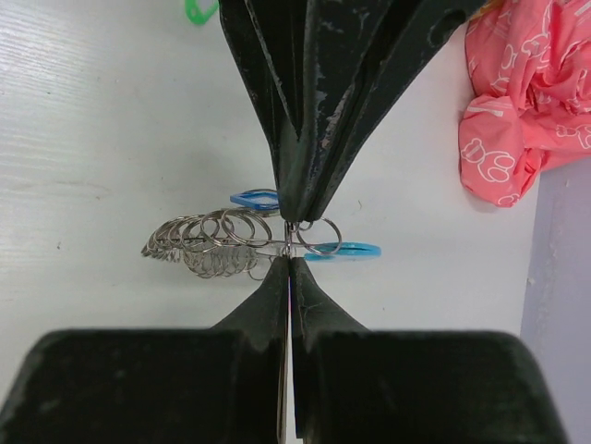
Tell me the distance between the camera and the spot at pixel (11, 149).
0.218 m.
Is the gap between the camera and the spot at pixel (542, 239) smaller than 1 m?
Yes.
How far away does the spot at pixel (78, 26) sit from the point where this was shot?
0.231 m.
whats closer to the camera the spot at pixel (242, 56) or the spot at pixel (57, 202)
The spot at pixel (242, 56).
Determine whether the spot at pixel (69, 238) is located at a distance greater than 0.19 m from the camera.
Yes.
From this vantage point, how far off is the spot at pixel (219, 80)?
0.284 m.
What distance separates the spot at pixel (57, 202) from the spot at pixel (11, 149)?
0.039 m.
